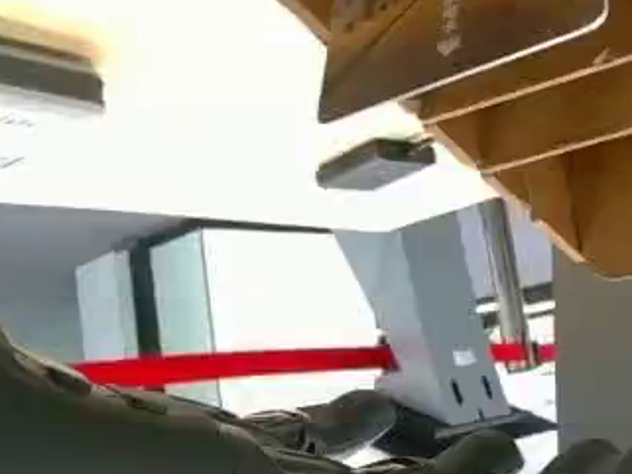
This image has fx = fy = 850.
Point (607,362) sits 13.3 inches from the camera.
The camera is separated from point (107,136) by 19.6 inches.
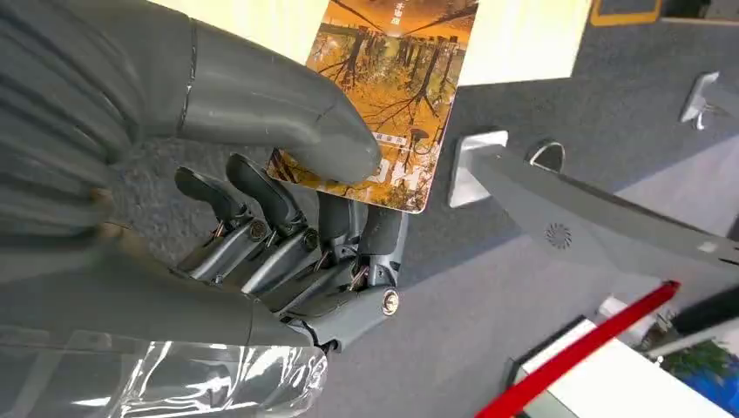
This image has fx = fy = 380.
Point (471,351) sits 101.6 inches from the camera.
The camera is separated from point (657,226) by 44.2 inches.
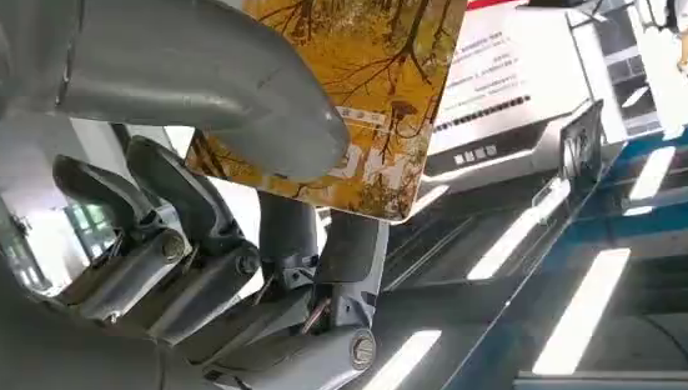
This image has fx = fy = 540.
Point (428,340) sits 126.7 inches from the camera.
The camera is separated from point (653,225) by 145.7 inches.
